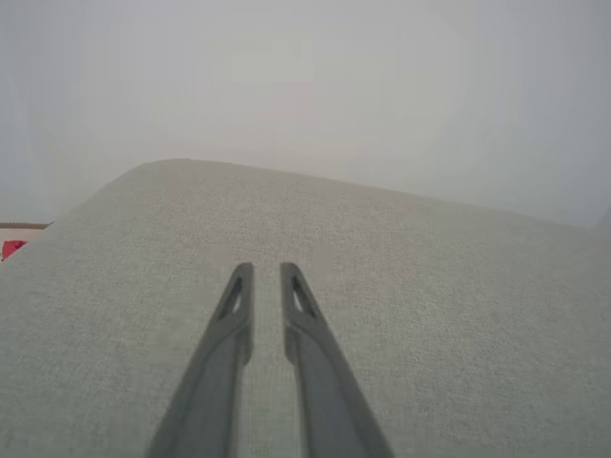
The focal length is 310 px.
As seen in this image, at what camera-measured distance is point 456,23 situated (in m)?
0.56

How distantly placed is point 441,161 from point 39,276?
72.1cm

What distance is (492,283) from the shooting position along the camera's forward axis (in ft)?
1.06

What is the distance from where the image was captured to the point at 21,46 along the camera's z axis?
1.896ft

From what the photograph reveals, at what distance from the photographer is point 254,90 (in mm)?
631

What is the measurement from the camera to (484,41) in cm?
57.5

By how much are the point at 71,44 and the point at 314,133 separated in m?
0.54

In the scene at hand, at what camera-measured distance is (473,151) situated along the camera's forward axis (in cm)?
69.4

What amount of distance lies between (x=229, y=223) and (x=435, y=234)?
23.8cm

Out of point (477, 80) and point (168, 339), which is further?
point (477, 80)

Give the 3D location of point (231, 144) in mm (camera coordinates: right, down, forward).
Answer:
(-169, -193, 693)

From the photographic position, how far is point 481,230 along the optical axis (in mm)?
413

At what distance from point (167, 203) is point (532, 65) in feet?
2.24

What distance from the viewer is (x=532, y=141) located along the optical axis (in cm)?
67.9

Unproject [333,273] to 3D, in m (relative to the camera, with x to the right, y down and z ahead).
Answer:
(0.025, 0.041, 0.297)

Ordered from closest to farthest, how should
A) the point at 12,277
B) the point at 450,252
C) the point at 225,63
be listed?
the point at 12,277 < the point at 450,252 < the point at 225,63

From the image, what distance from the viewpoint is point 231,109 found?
0.65 meters

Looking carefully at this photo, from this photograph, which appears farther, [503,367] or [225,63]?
[225,63]

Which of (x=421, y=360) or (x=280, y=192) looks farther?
(x=280, y=192)

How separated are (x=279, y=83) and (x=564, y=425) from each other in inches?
24.70

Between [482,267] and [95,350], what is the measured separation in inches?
14.01

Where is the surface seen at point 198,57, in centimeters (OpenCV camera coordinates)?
(-21.5, -34.5, 59.8)

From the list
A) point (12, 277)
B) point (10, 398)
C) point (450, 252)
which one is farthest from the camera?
point (450, 252)
